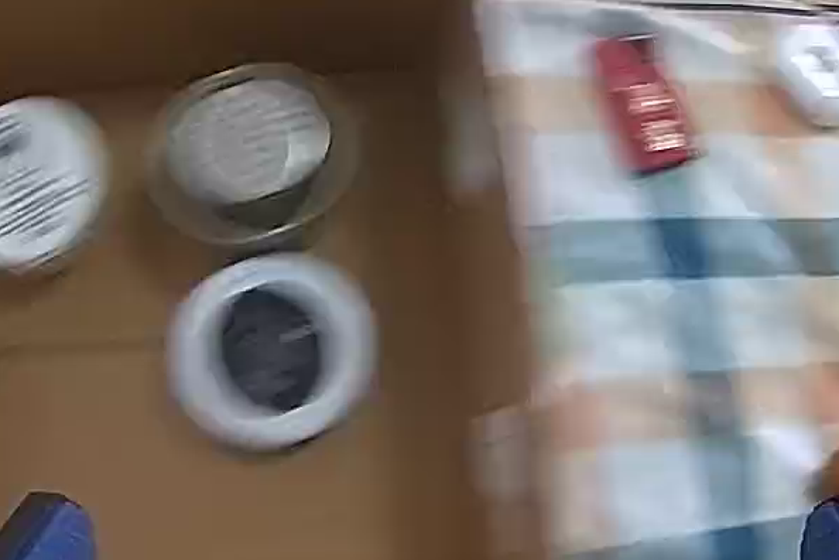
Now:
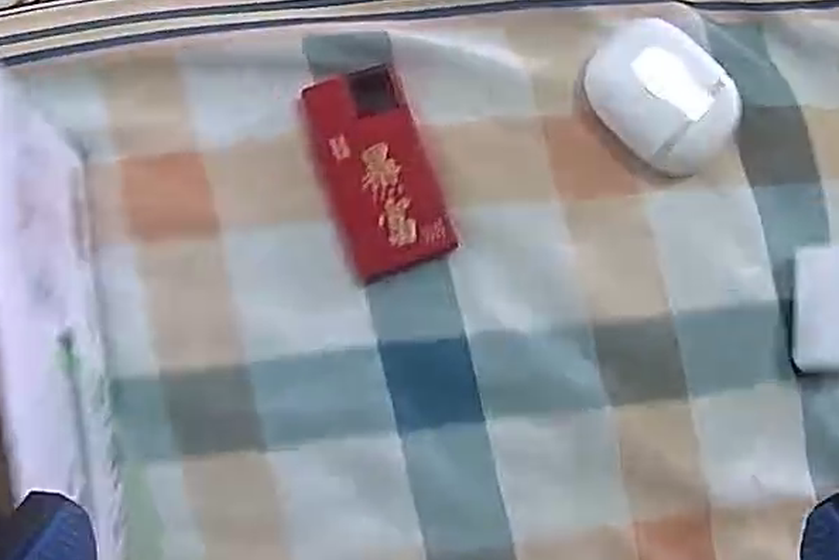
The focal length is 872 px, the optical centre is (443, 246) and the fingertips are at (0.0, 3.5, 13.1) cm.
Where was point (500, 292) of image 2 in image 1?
[724, 191]
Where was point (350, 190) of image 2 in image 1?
[626, 113]
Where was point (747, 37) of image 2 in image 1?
out of view
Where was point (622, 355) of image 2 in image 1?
[800, 243]
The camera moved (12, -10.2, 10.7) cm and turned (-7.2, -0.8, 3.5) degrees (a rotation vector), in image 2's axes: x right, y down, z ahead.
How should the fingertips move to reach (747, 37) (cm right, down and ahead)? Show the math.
Match in image 1: out of view, so can't triangulate
Estimated depth ≈ 31.1 cm
Right of the camera ≈ 11.6 cm
Down from the camera ≈ -8.0 cm
From the fingertips = (right, down, depth) - fingertips = (11.6, -8.0, 31.1) - (0.0, 3.5, 13.1) = (11.6, -11.5, 18.0) cm
Between the fingers? no
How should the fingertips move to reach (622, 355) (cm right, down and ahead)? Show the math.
Match in image 1: (800, 243)
Lens distortion: noticeable, but triangulation still works here
With the camera's turn undone = (800, 243) rotated by (7.2, 0.8, -3.5) degrees = (814, 110)
Shift in y = 110 - 355 = -245 px
Pixels from centre = 110 - 246 = -136 px
Depth = (focal length · move down - pixels from centre · move ahead) / shift = (872 · (-10.2) - (-136) · 10.7) / (-245) = (-8894.4 - (-1455.2)) / (-245) = -7439.2 / (-245) = 30.4 cm
Right of the camera = (x - centre x) · depth / focal length = (622 - 443) · 30.4 / 872 = 6.2 cm
Down from the camera = (y - centre y) · depth / focal length = (355 - 246) · 30.4 / 872 = 3.8 cm
From the fingertips = (right, down, depth) - fingertips = (6.2, 3.8, 30.4) - (0.0, 3.5, 13.1) = (6.2, 0.3, 17.3) cm
Between the fingers? no
